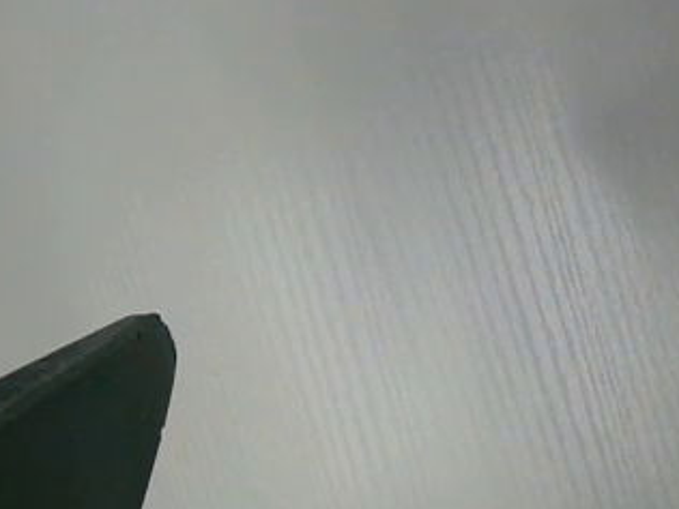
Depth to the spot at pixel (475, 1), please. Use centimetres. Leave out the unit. 22.6
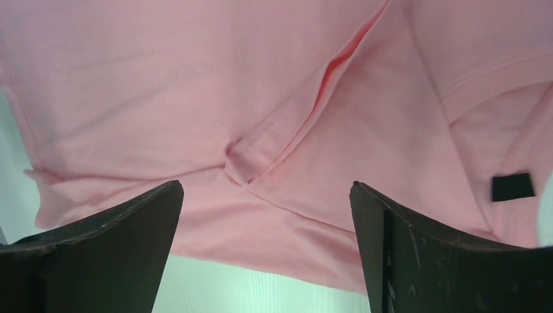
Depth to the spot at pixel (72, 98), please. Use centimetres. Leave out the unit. 34.3
